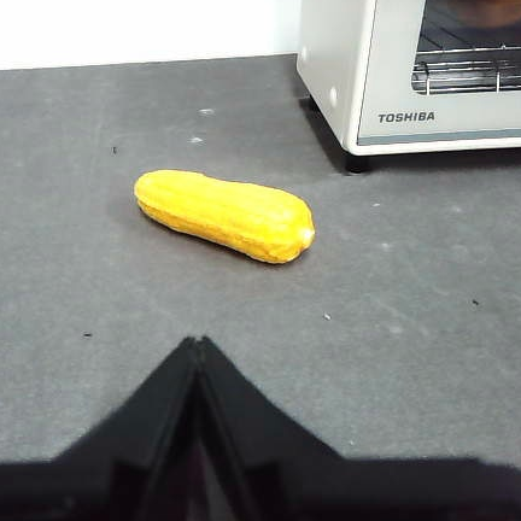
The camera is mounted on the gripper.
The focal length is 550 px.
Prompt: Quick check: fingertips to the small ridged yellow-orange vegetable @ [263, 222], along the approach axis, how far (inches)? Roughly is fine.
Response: Around 8 inches

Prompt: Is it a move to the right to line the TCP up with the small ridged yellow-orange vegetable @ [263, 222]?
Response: Yes

